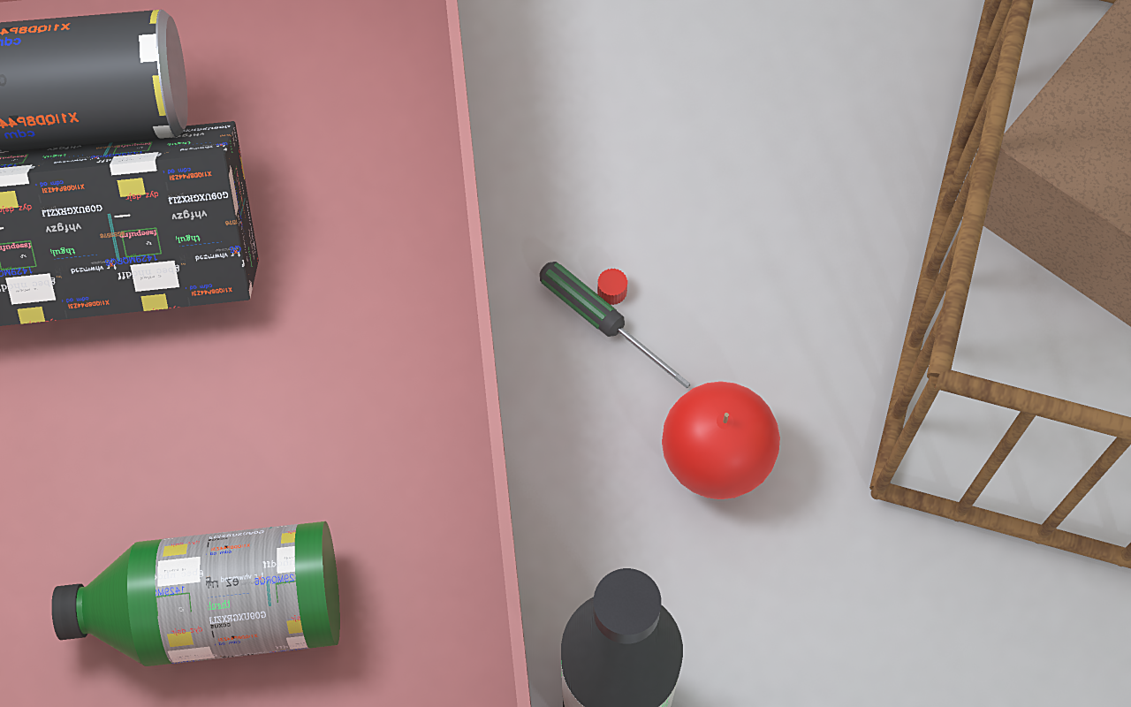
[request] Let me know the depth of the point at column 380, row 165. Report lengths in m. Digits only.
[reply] 1.09
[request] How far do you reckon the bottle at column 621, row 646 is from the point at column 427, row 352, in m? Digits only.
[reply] 0.33
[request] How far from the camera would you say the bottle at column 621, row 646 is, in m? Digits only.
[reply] 0.76
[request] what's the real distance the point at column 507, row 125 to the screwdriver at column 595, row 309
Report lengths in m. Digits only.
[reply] 0.15
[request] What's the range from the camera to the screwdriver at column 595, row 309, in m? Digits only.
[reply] 1.03
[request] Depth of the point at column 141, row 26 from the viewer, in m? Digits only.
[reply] 0.96
